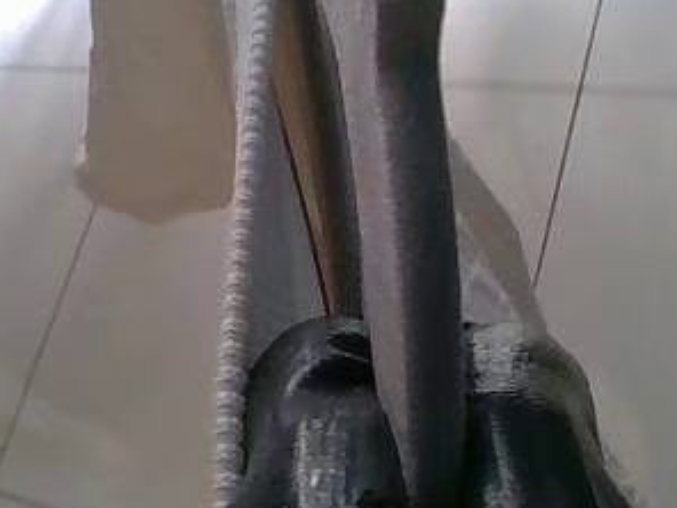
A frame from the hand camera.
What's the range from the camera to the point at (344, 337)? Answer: 3.2 inches
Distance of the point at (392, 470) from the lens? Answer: 2.6 inches
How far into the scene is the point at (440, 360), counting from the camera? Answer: 2.6 inches
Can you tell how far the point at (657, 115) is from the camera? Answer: 37.0 inches
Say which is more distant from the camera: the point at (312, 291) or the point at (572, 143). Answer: the point at (572, 143)
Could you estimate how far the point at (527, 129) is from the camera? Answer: 38.6 inches
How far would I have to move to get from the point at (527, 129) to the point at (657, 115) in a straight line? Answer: 5.1 inches
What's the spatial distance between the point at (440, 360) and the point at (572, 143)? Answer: 36.6 inches
